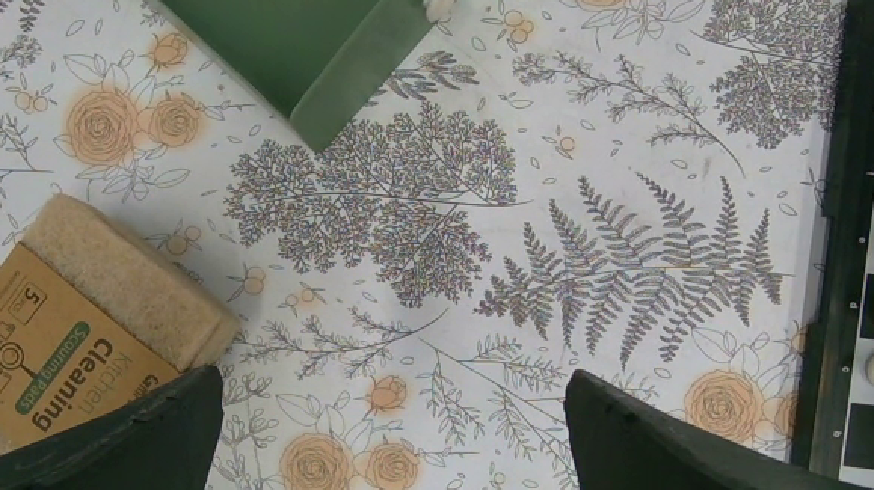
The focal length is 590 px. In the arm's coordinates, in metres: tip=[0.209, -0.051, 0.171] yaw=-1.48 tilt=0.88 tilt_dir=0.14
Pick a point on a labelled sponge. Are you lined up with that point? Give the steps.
Labelled sponge: pixel (91, 251)
Where the gripper would land, going straight down: (409, 345)
Offset right in the image ≈ -0.146 m
Offset up in the image ≈ 0.043 m
Image right, in the arm's axes = (cos(yaw), sin(yaw)) = (cos(-1.48), sin(-1.48)) = (0.091, -0.996)
Image up, in the arm's axes = (-sin(yaw), cos(yaw)) = (0.996, 0.091)
Move = offset right · image right + offset up · image up = -0.146 · (0.091, -0.996) + 0.043 · (0.996, 0.091) = (0.030, 0.149) m
Target = tip + move = (0.209, -0.051) + (0.030, 0.149) = (0.239, 0.098) m
Distance to move = √(0.030² + 0.149²) = 0.152 m
Lined up (within 0.02 m)? 0.152 ≥ 0.02, so no
